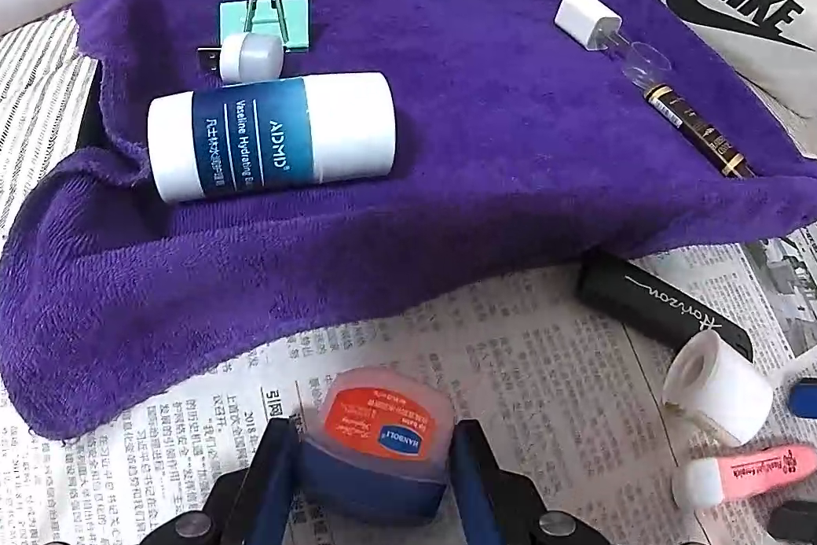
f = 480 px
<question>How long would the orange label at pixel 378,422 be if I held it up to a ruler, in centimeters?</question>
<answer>2.4 centimetres</answer>
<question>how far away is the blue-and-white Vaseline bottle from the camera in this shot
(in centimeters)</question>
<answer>13.5 centimetres</answer>
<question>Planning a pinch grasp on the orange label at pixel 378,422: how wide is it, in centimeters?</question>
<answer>1.6 centimetres</answer>
